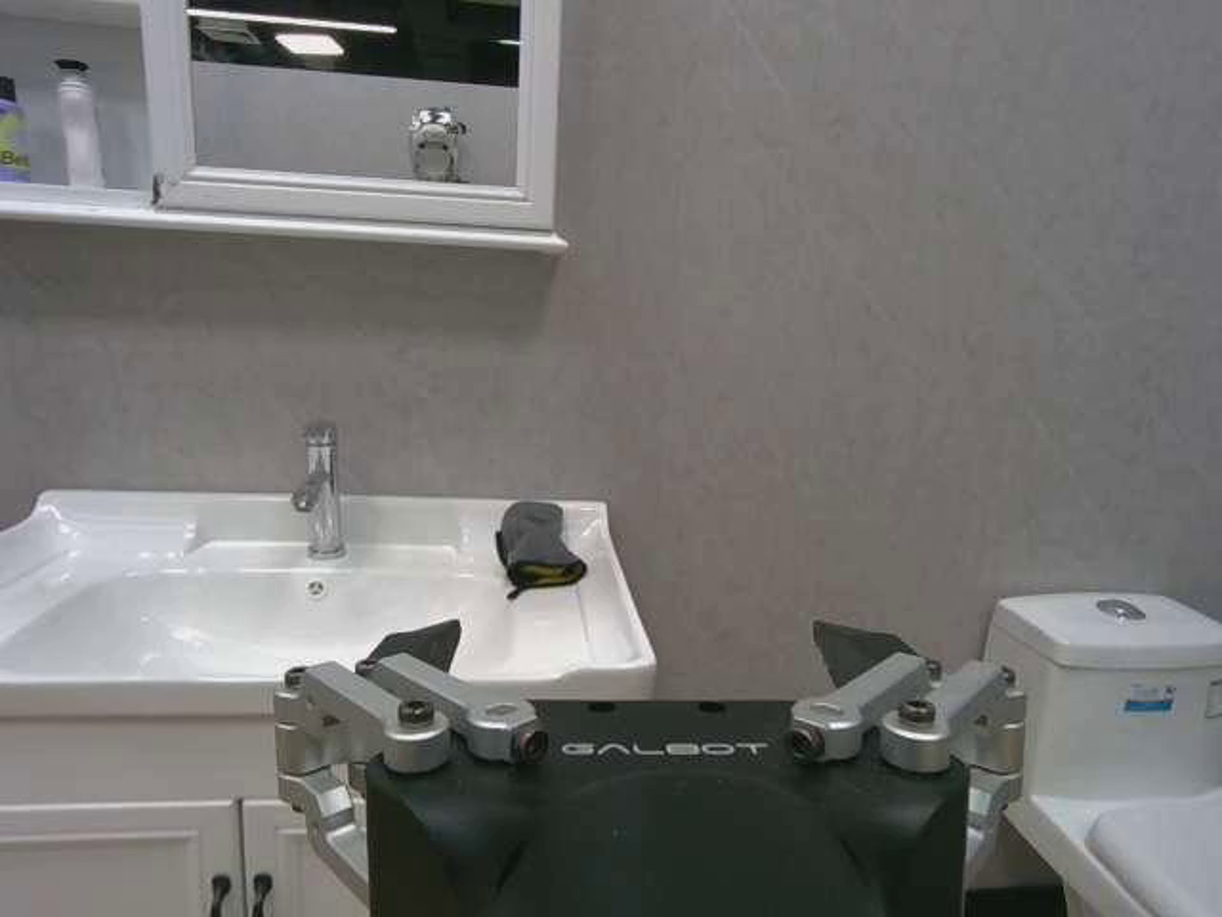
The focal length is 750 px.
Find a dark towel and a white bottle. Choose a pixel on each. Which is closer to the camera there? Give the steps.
Dark towel: pixel (537, 558), depth: about 95.9 cm
White bottle: pixel (79, 113), depth: about 86.2 cm
Comparison: 86.2 < 95.9
Closer to the camera: white bottle
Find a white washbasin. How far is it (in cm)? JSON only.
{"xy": [149, 602], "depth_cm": 91.1}
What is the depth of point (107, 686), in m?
0.628
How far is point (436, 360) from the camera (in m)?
1.029
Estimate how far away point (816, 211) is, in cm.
102.9
